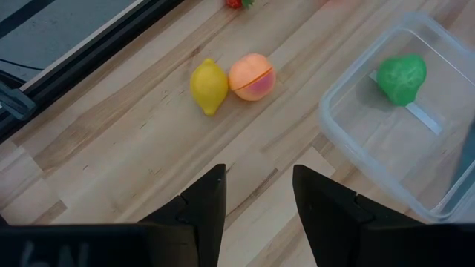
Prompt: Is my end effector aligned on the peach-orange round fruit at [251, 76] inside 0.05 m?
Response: yes

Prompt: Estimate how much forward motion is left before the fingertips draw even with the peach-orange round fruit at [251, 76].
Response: 167 mm

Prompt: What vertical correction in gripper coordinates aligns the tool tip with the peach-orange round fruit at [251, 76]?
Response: up by 27 mm

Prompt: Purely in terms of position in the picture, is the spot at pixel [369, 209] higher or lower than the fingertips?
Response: lower

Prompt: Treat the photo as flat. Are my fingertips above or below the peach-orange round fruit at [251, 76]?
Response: below

